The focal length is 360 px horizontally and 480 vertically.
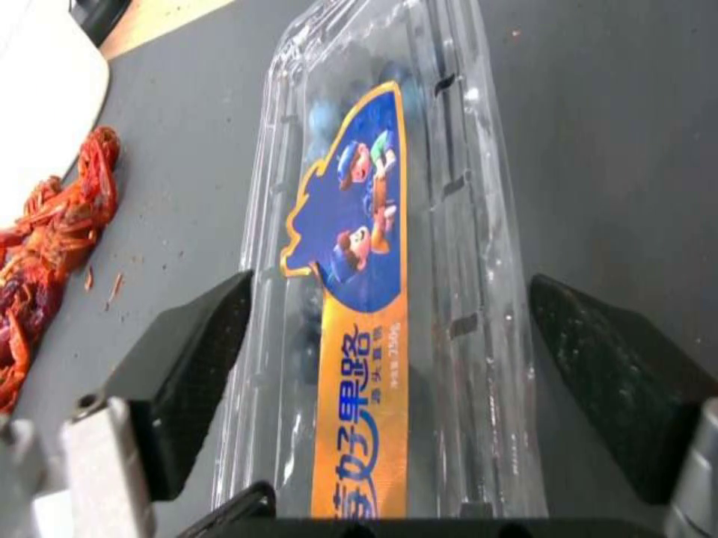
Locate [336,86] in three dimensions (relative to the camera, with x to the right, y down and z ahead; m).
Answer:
(-0.015, -0.087, 0.225)

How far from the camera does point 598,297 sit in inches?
4.95

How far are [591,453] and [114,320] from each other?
0.30 metres

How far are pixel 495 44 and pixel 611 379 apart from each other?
0.466 feet

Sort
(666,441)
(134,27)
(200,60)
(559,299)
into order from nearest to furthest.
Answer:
(666,441) → (559,299) → (200,60) → (134,27)

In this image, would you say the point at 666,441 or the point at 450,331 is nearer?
the point at 666,441

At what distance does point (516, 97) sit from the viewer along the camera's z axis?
167 mm

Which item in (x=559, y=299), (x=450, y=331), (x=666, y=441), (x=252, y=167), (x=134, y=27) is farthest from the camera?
(x=134, y=27)

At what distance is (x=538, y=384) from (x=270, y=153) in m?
0.19

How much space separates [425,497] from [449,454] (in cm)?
1.5

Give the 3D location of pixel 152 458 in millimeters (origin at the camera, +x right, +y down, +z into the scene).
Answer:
(-43, 29, 74)

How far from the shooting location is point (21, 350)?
0.929ft

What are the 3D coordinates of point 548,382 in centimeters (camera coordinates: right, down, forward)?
(6.5, 2.9, 12.5)

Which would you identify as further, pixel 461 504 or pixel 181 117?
pixel 181 117

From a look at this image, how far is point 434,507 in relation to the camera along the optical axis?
0.426ft

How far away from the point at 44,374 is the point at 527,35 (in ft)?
1.24

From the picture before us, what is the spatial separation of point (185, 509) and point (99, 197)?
0.776 feet

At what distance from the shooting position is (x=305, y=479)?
0.504ft

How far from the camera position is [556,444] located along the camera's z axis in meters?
0.12

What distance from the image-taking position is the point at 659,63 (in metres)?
0.14

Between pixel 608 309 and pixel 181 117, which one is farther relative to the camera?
pixel 181 117

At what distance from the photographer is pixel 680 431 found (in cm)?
7.3

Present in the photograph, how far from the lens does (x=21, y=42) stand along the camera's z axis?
348 millimetres
